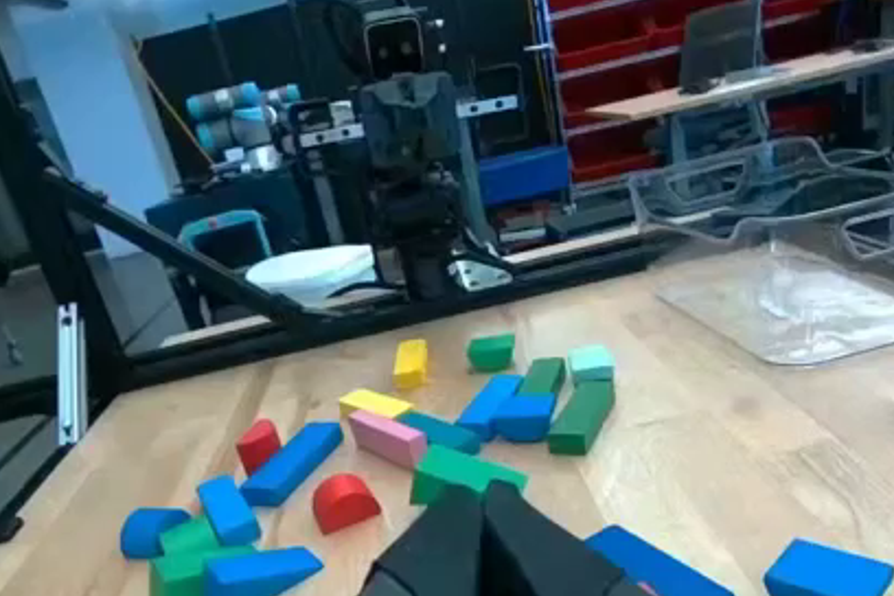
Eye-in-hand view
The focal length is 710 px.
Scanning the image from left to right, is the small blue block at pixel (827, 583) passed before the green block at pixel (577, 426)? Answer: No.
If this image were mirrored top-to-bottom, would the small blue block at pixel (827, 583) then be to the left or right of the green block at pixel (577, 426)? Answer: Right.
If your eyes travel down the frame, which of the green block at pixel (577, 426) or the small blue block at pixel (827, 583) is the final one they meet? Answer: The small blue block.
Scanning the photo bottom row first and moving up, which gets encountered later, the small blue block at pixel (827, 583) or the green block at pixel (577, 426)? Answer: The green block.
